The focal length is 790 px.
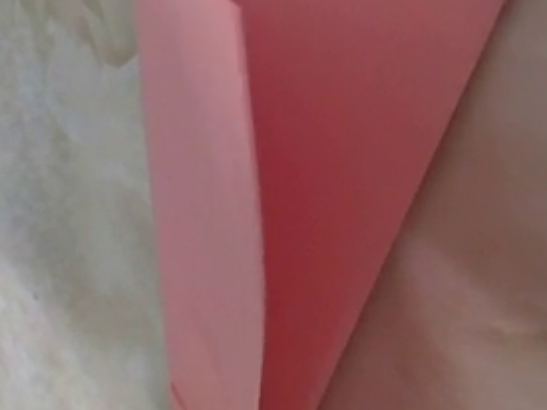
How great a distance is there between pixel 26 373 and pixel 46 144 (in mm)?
105

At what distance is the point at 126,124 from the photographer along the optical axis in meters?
0.179

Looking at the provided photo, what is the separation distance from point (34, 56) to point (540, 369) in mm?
157

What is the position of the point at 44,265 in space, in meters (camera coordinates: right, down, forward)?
(-0.071, 0.019, 0.241)

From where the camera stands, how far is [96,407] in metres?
0.237

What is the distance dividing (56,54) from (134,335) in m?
0.075

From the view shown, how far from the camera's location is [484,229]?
107mm

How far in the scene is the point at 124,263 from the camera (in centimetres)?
19.8

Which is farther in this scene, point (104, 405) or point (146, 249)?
point (104, 405)

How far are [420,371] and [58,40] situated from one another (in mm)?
125

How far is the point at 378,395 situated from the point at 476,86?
5.7cm

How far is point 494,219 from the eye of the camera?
0.106 meters

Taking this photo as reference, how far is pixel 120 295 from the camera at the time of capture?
0.667ft

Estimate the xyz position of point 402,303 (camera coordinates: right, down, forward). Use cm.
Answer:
(2.0, 1.5, 12.4)

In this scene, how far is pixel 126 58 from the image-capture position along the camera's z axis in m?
0.171

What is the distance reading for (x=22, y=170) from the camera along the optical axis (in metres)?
0.238

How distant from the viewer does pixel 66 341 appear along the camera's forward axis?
0.243 meters

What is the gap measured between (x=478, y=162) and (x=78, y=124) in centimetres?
12.3

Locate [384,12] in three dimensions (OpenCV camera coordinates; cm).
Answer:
(1.4, -2.4, 9.6)
